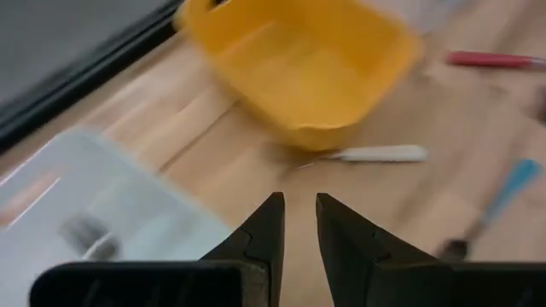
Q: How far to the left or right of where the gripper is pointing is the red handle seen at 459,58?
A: 21.4 cm right
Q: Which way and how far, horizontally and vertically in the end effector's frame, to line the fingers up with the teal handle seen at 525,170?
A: 24.7 cm right / 5.5 cm down
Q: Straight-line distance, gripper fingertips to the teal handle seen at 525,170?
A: approximately 30.2 cm
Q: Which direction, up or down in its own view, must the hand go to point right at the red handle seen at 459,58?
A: up
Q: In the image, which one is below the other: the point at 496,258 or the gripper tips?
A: the point at 496,258
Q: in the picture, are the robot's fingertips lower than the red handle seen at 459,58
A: yes
